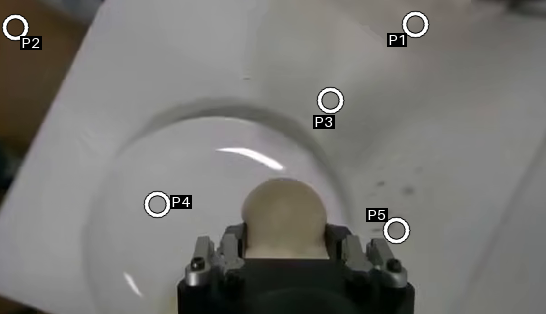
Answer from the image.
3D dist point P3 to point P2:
39.1 inches
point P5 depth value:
16.5 inches
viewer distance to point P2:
33.7 inches
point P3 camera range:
15.4 inches
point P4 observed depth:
14.7 inches
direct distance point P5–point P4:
12.9 inches
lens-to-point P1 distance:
15.5 inches
